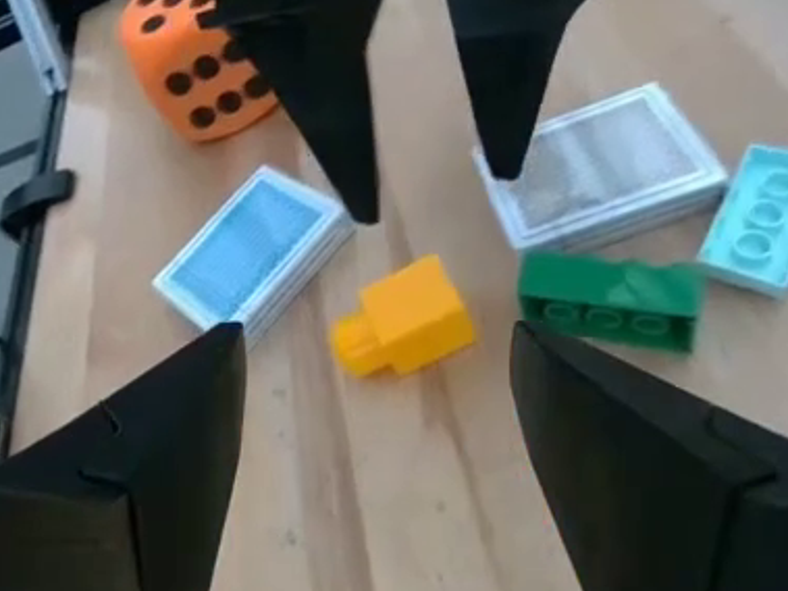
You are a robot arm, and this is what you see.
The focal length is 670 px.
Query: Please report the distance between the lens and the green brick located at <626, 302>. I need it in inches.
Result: 9.7 inches
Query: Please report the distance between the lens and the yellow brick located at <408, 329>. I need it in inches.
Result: 10.8 inches
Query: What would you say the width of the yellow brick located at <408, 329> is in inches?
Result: 1.6 inches
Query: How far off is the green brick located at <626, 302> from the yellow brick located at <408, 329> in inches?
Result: 3.2 inches
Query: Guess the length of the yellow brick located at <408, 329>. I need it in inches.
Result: 2.2 inches
